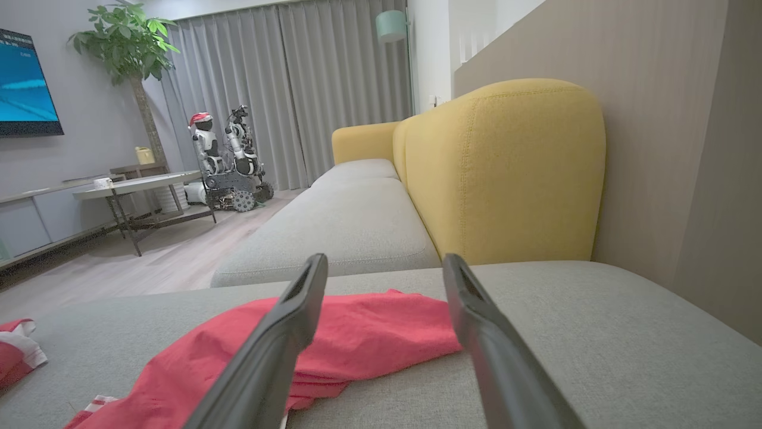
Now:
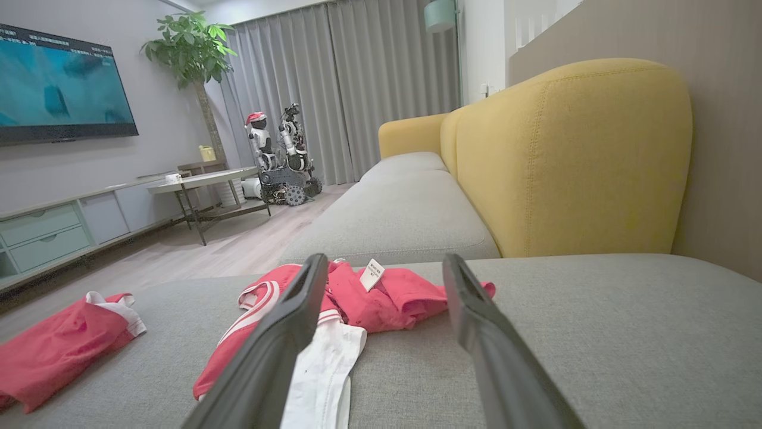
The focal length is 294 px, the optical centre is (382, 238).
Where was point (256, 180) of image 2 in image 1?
[200, 184]
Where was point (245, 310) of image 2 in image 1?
[163, 333]
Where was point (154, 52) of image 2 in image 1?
[84, 44]
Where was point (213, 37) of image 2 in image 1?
[153, 31]
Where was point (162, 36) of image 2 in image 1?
[93, 27]
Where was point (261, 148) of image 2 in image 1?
[206, 150]
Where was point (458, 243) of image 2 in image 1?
[399, 253]
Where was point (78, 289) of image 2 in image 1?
out of view
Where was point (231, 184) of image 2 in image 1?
[172, 189]
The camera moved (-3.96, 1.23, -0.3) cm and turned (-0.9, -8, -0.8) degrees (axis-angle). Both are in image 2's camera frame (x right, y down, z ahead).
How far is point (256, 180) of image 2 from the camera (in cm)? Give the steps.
Same point in image 1: (200, 184)
Lens distortion: small
Corrected for the turn = (200, 184) rotated by (0.9, 8, 0.8) degrees = (253, 181)
Shift in x = 253 − 256 = -3 px, too small to triangulate
Depth ≈ 342.6 cm
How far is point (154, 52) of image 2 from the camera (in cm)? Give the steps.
Same point in image 1: (84, 44)
Lens distortion: too large to triangulate
Depth ≈ 268.3 cm
